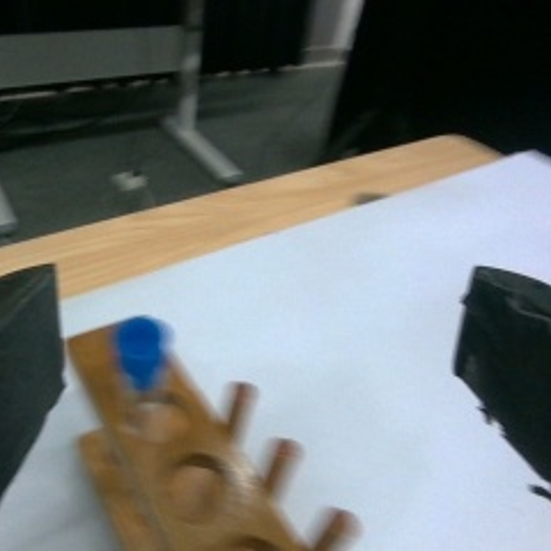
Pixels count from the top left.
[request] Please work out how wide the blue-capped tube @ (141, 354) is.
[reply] around 1.3 centimetres
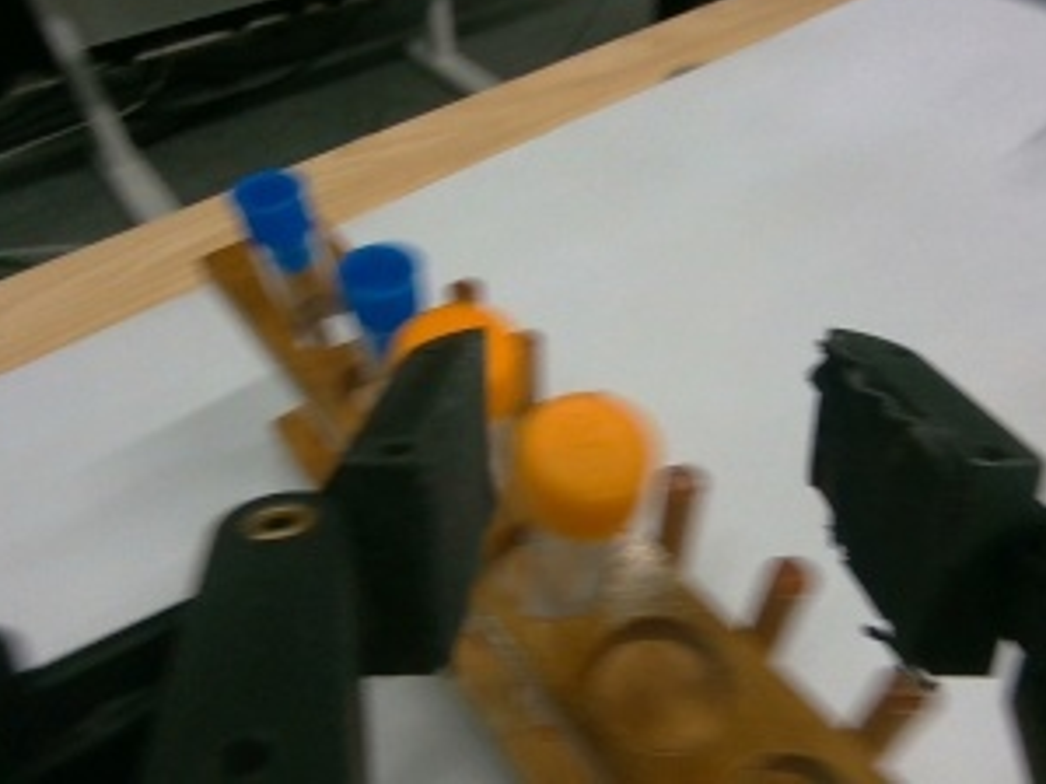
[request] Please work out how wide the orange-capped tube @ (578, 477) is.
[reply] around 1.6 centimetres
